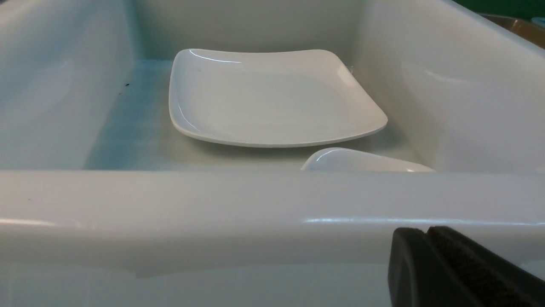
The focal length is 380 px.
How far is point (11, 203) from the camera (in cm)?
11.4
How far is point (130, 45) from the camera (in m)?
0.530
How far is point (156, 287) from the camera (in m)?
0.124
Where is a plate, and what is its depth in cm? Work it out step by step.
Location: (268, 98)
Endpoints: (168, 98), (372, 99)
Size in pixels = sqrt((372 - 168)^2 + (99 - 98)^2) = 204 px
Real size ≈ 26.0 cm
Distance = focal length * real size / size in pixels = 380 * 26.0 / 204 = 48.4 cm
